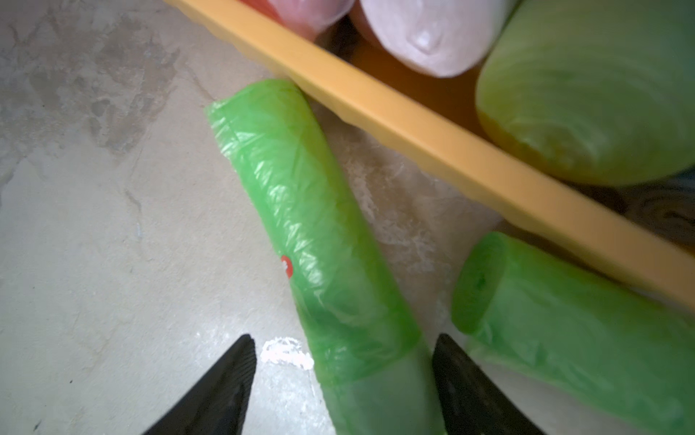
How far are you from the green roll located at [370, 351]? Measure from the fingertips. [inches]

0.5 in

